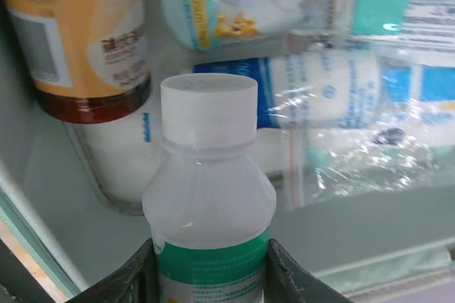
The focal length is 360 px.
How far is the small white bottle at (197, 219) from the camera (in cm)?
11.0
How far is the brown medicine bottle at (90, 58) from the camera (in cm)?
11.5
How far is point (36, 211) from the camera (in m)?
0.122
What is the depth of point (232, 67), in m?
0.156
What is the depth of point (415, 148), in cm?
18.8
